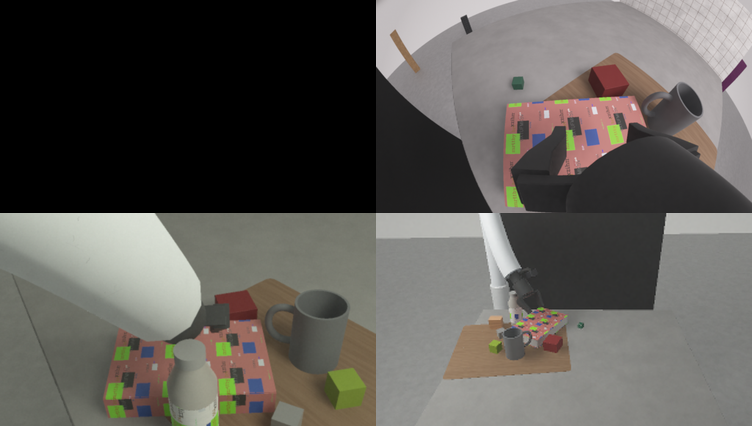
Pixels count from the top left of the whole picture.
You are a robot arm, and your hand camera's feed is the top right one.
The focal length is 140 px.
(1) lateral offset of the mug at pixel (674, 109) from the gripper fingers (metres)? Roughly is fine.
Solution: right: 0.13 m
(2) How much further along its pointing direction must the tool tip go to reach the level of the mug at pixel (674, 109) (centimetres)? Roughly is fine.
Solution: about 4 cm
